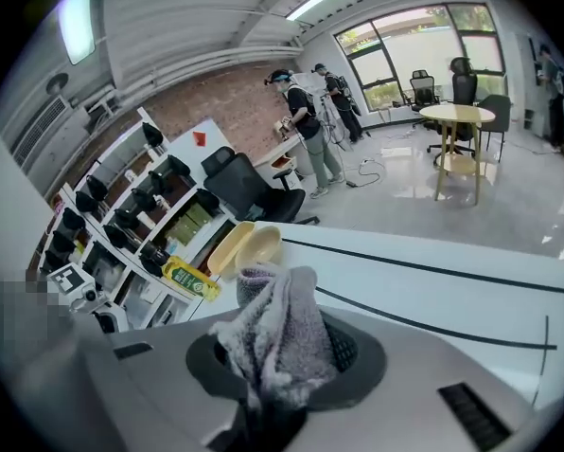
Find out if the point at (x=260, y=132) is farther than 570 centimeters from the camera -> No.
